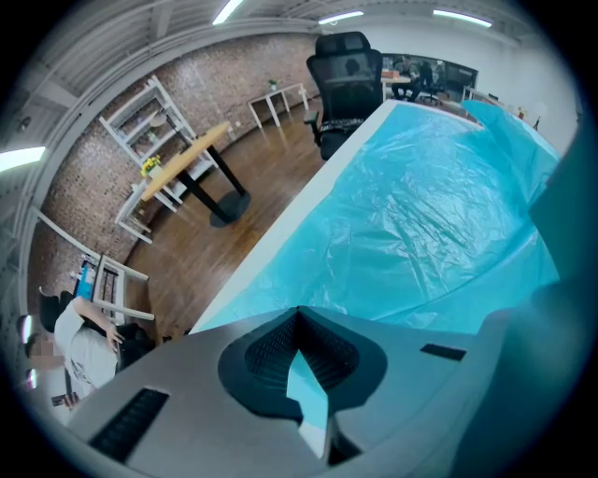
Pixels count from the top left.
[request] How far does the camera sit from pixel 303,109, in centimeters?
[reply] I'd say 299.5 cm.
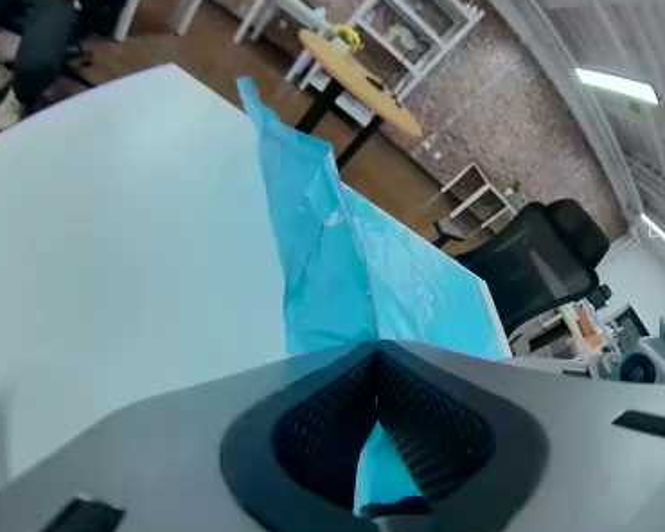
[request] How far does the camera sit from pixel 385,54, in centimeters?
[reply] I'd say 271.5 cm.
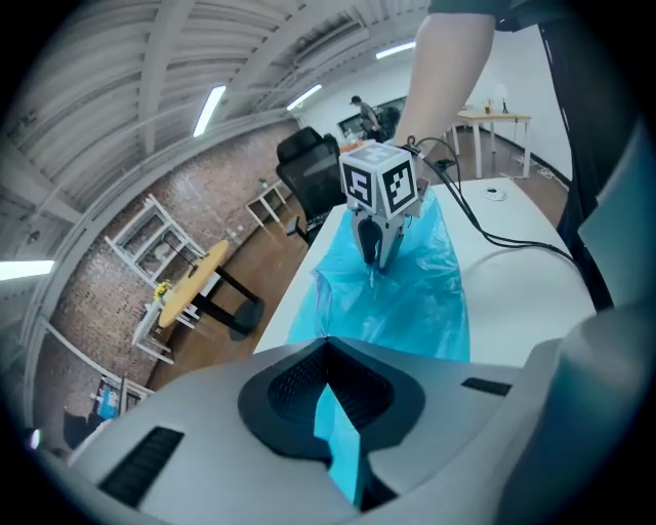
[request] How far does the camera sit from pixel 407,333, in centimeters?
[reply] I'd say 18.9 cm.
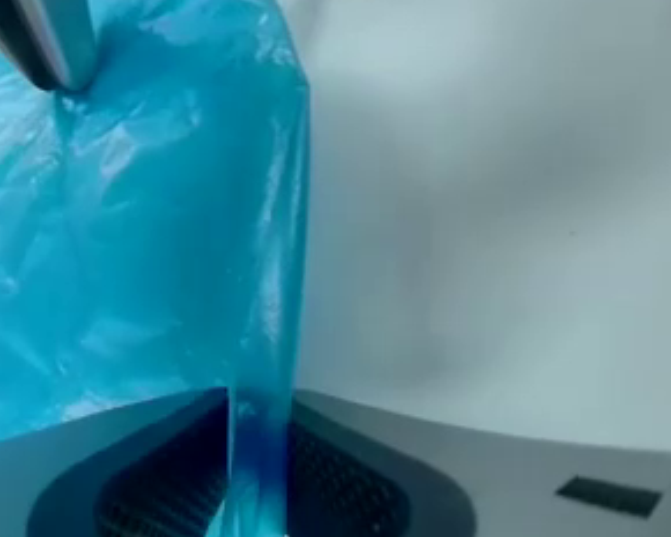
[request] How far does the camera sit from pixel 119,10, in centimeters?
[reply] I'd say 14.9 cm.
